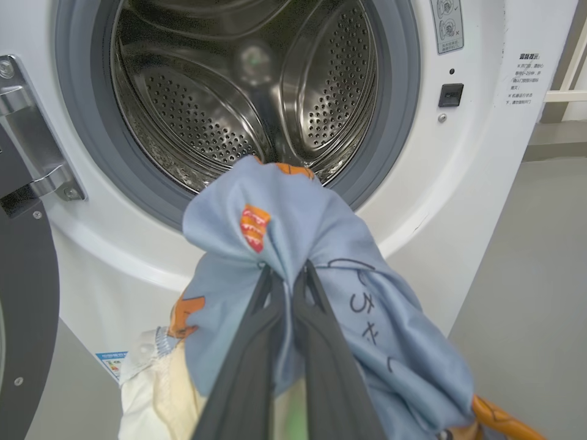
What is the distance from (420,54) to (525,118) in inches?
4.89

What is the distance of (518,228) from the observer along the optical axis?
30.13 inches

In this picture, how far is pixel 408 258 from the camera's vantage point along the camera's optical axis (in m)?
0.372

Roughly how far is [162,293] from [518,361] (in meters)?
0.574

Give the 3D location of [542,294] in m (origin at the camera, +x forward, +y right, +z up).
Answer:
(0.594, 0.511, -0.154)

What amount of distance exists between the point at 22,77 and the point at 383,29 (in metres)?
0.286

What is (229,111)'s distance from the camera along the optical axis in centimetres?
55.5

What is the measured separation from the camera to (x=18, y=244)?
22.9 cm

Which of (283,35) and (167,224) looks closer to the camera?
(167,224)

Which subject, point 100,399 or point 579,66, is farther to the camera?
point 579,66

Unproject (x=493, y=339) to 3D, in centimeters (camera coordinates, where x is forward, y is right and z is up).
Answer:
(52.6, 36.0, -21.6)

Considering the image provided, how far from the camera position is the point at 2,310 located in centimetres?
21.8

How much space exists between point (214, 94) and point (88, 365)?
0.556 m

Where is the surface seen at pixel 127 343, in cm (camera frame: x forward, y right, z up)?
(42.2, -23.7, -17.6)

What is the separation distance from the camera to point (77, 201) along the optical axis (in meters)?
0.291

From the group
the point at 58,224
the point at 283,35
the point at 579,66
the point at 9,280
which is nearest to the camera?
the point at 9,280

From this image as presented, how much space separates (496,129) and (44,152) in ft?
1.353

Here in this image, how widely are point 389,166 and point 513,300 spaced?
494 millimetres

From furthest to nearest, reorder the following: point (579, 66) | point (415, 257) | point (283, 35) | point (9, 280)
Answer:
point (579, 66)
point (283, 35)
point (415, 257)
point (9, 280)

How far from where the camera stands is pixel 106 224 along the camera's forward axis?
31.0 cm

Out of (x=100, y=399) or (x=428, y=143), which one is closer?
(x=428, y=143)

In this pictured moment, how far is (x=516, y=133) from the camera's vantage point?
0.280 metres

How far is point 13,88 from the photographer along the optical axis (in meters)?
0.218
